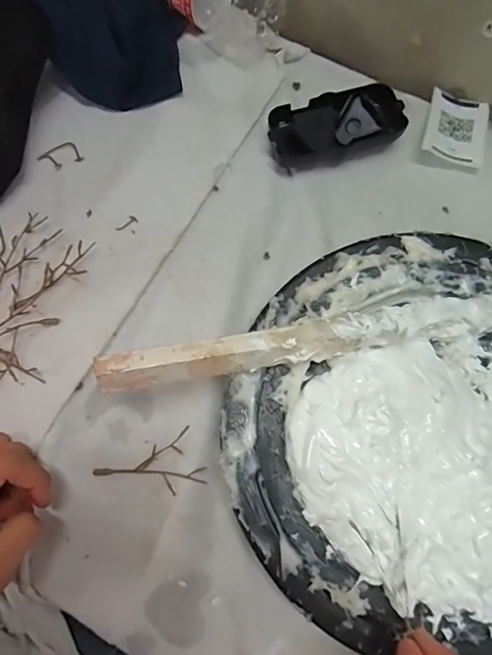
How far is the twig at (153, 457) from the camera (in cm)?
31.3
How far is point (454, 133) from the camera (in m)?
0.376
